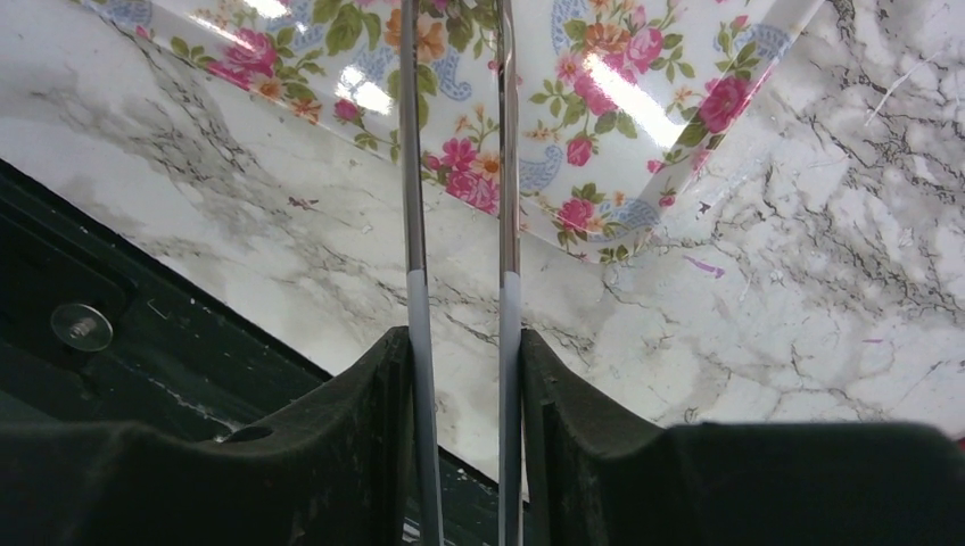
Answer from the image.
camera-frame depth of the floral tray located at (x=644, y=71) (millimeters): 216
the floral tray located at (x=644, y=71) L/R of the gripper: right
